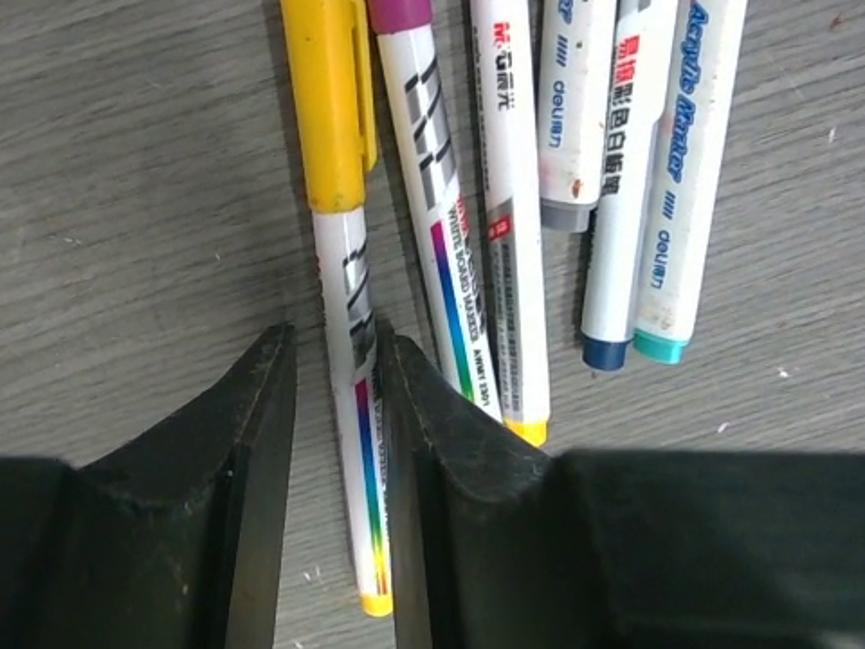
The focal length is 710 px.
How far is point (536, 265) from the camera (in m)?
0.140
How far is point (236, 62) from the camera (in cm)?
13.2
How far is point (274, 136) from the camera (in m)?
0.137
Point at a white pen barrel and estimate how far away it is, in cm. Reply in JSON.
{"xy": [341, 242], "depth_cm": 13.5}
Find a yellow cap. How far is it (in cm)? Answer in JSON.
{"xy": [327, 22], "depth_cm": 12.1}
